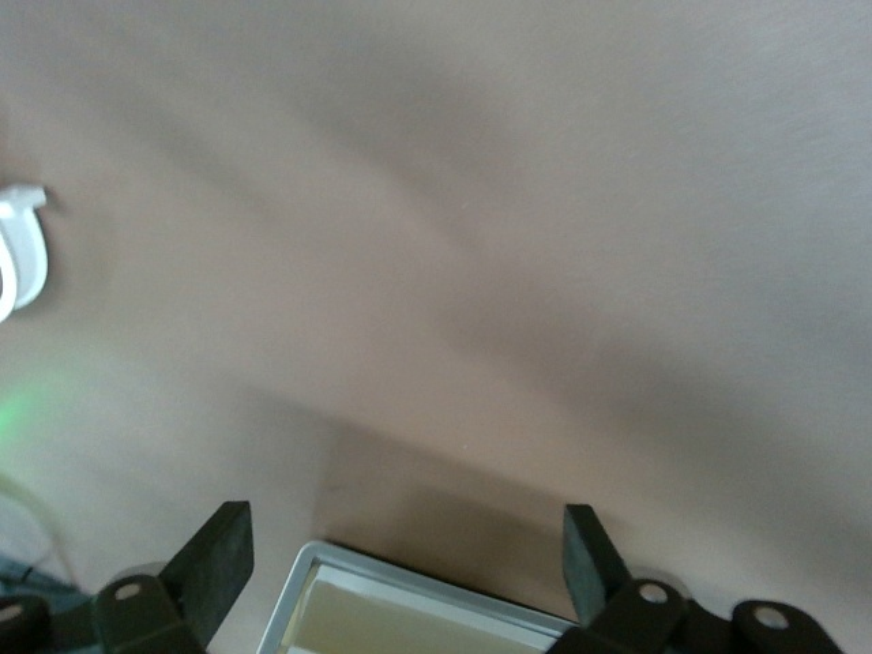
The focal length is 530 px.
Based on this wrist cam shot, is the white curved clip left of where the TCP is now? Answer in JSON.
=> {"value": true}
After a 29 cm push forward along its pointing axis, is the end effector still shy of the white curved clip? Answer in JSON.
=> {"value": false}
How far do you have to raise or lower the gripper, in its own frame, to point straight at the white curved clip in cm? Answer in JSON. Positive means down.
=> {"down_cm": -10.2}
